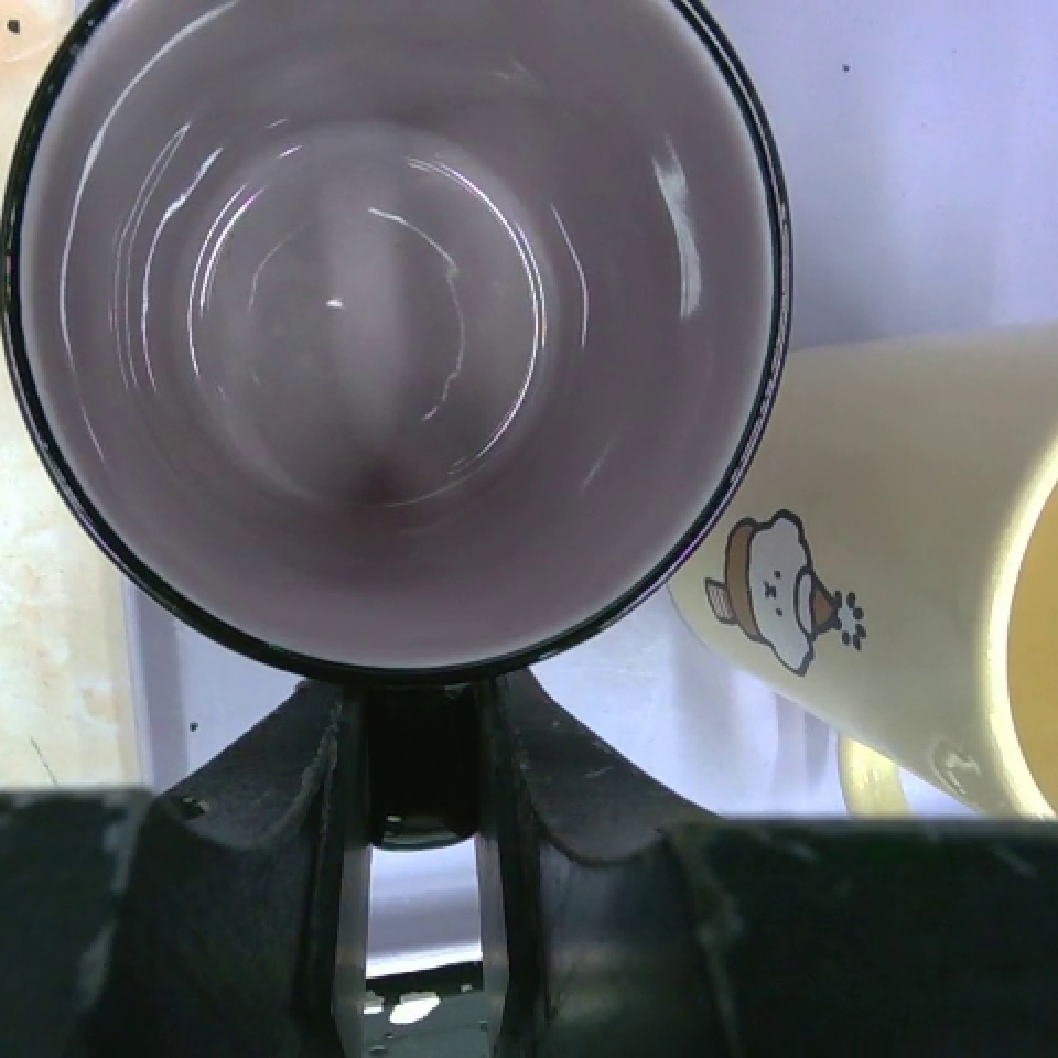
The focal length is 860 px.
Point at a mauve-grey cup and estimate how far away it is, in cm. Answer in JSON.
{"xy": [397, 296], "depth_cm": 13.3}
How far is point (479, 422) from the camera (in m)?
0.137
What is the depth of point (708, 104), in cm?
9.4
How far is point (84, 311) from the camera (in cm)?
9.6
